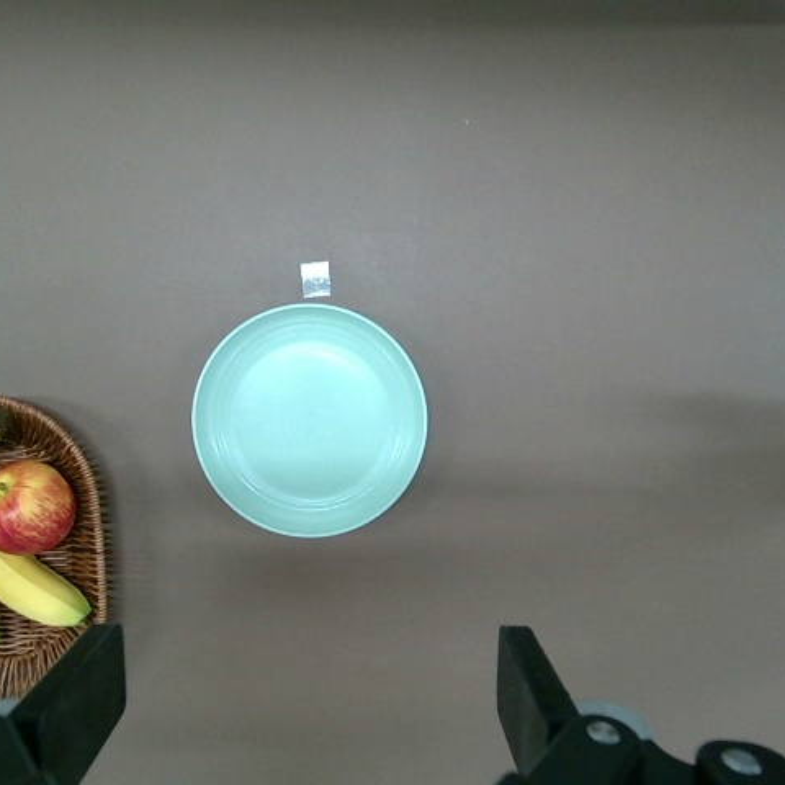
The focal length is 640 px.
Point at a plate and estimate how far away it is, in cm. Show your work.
Position in the image: (308, 421)
Endpoints: (192, 421), (427, 421)
Apparent size = 427 - 192 = 235 px
Real size ~ 19.6 cm
Depth = focal length * real size / apparent size = 640 * 19.6 / 235 = 53.4 cm
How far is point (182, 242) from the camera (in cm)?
53.2
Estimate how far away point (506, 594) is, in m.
0.571
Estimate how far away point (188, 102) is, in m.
0.521
